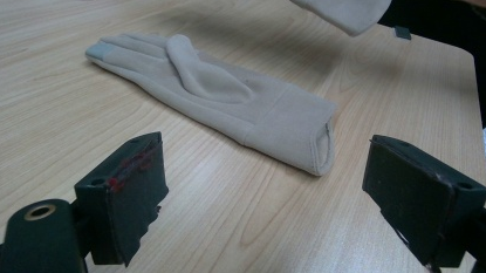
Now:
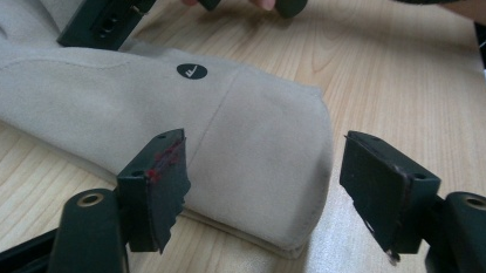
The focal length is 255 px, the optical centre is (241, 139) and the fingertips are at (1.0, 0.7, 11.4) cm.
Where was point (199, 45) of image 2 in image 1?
[262, 68]
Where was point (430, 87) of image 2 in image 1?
[430, 109]
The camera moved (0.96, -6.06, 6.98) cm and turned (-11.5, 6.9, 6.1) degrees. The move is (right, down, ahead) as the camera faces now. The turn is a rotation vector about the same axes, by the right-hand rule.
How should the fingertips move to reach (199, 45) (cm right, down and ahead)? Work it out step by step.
Same point in image 1: (262, 68)
Lens distortion: small
With the camera's turn undone = (262, 68) rotated by (11.5, -6.9, -6.1) degrees = (220, 9)
Disparity in y = 9 - 45 = -36 px
Pixels from centre = 9 - 139 = -130 px
Depth = (focal length × move down - pixels from centre × move ahead) / disparity = (255 × (-6.06) - (-130) × 6.98) / (-36) = (-1545.3 - (-907.4)) / (-36) = -637.9 / (-36) = 17.7 cm
Right of the camera = (x - centre x) × depth / focal length = (199 - 241) × 17.7 / 255 = -2.9 cm
Down from the camera = (y - centre y) × depth / focal length = (45 - 139) × 17.7 / 255 = -6.5 cm
From the fingertips = (right, down, depth) - fingertips = (-2.9, -6.5, 17.7) - (1.0, 0.7, 11.4) = (-3.9, -7.2, 6.3) cm
Between the fingers? no
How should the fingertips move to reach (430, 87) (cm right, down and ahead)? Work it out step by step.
Same point in image 1: (430, 109)
Lens distortion: small
With the camera's turn undone = (430, 109) rotated by (11.5, -6.9, -6.1) degrees = (387, 41)
Disparity in y = 41 - 87 = -46 px
Pixels from centre = 41 - 139 = -98 px
Depth = (focal length × move down - pixels from centre × move ahead) / disparity = (255 × (-6.06) - (-98) × 6.98) / (-46) = (-1545.3 - (-684.04)) / (-46) = -861.26 / (-46) = 18.7 cm
Right of the camera ≈ 14.0 cm
Down from the camera ≈ -3.9 cm
From the fingertips = (right, down, depth) - fingertips = (14.0, -3.9, 18.7) - (1.0, 0.7, 11.4) = (13.0, -4.6, 7.3) cm
Between the fingers? no
